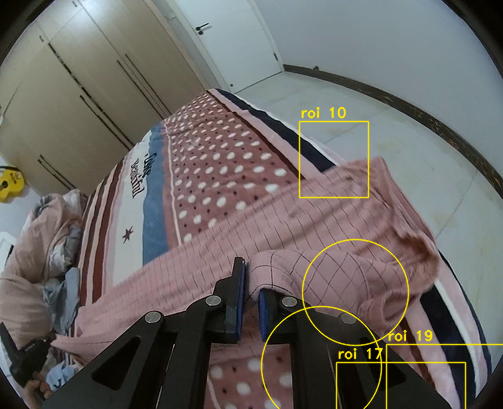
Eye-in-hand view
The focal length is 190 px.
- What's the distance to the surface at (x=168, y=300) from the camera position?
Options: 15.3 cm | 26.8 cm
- 26.8 cm
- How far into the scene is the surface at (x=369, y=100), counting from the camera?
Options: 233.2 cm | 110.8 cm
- 110.8 cm
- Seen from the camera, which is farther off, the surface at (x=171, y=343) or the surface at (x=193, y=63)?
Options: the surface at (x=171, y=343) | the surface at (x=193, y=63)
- the surface at (x=193, y=63)
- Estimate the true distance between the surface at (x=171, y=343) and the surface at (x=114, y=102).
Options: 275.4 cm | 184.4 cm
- 184.4 cm
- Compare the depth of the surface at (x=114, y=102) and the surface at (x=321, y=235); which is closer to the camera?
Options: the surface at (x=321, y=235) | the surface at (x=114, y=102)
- the surface at (x=321, y=235)
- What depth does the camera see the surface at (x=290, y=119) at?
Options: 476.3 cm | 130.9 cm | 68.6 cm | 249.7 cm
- 130.9 cm
